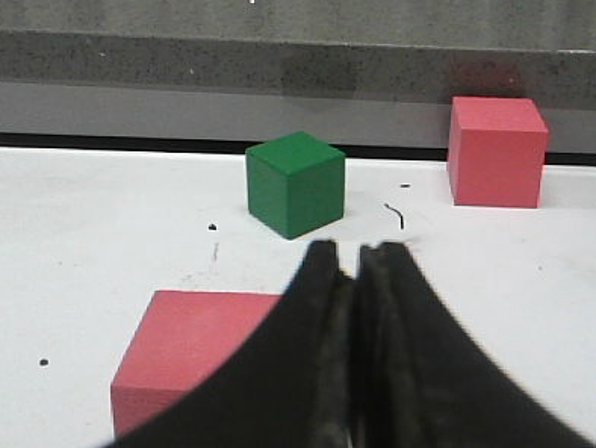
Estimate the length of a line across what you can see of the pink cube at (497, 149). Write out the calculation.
Real size ≈ 7.8 cm
Endpoints: (495, 204), (500, 99)
Size in pixels = sqrt((500 - 495)^2 + (204 - 99)^2) = 105 px
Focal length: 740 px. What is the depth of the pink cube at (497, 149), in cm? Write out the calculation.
Distance = focal length * real size / size in pixels = 740 * 7.8 / 105 = 55.0 cm
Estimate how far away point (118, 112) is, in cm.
58.3
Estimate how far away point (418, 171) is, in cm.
56.8
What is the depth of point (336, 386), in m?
0.078
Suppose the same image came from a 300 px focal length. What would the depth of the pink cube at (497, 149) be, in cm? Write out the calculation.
Distance = focal length * real size / size in pixels = 300 * 7.8 / 105 = 22.3 cm
